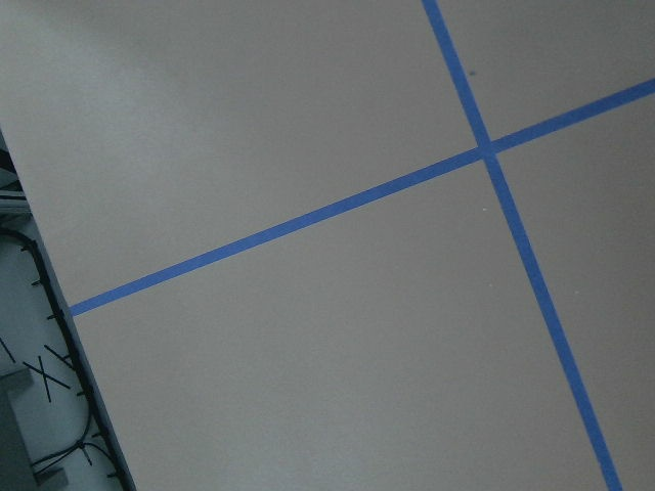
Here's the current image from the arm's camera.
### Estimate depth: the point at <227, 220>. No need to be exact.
roughly 42cm

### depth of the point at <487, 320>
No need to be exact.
roughly 38cm

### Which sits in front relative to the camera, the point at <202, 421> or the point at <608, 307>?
the point at <608, 307>

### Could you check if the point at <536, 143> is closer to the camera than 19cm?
no

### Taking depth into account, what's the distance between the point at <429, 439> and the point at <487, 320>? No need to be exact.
roughly 11cm

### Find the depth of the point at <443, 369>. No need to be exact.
roughly 39cm

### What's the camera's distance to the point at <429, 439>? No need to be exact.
roughly 40cm

